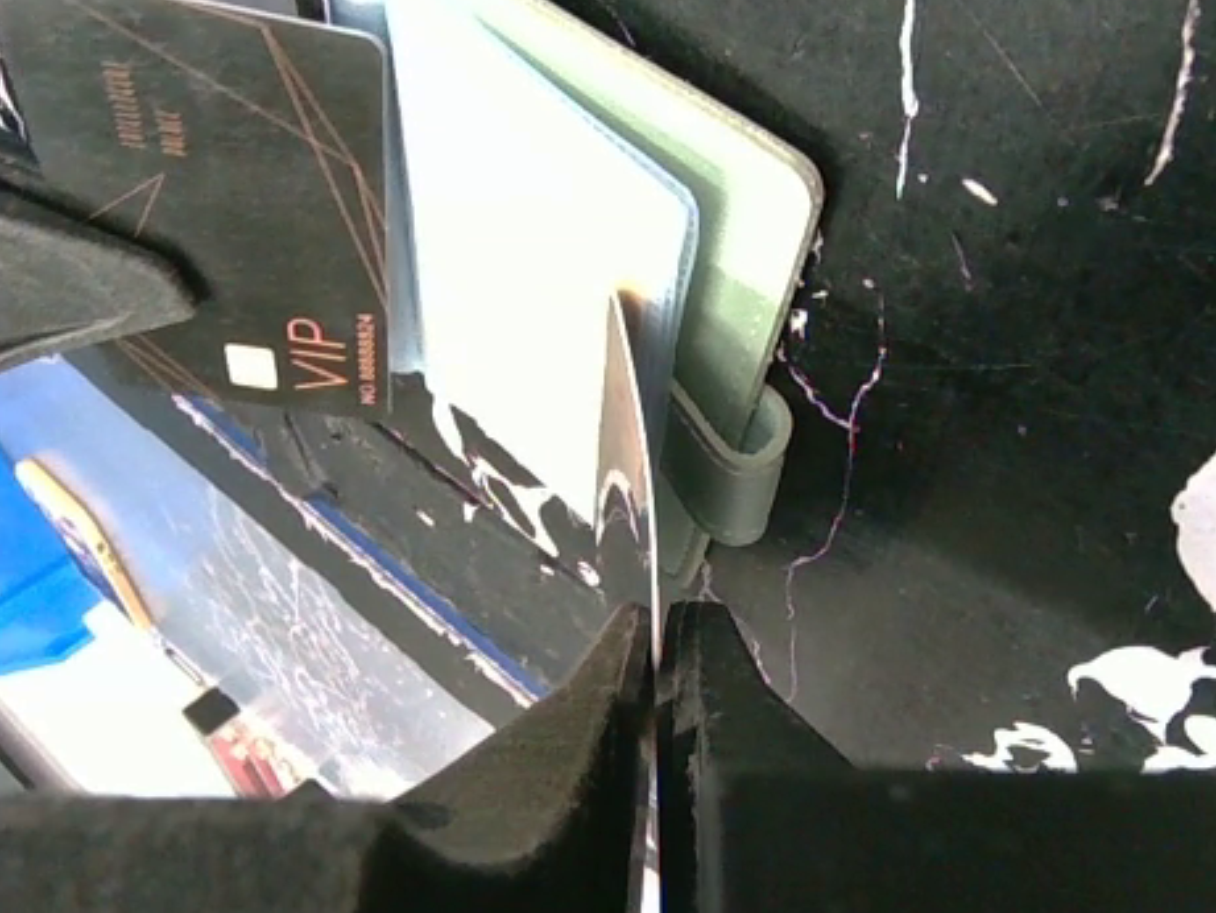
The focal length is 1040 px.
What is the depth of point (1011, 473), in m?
0.136
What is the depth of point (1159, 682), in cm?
14.1
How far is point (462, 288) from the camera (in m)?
0.181
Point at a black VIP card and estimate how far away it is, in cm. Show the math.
Pixel: (212, 133)
Endpoints: (62, 190), (384, 185)
Size in the image = √((384 − 62)² + (190 − 185)²) = 322 px
Actual size ≈ 5.2 cm
Depth = focal length × actual size / size in the image = 1040 × 5.2 / 322 = 16.8 cm
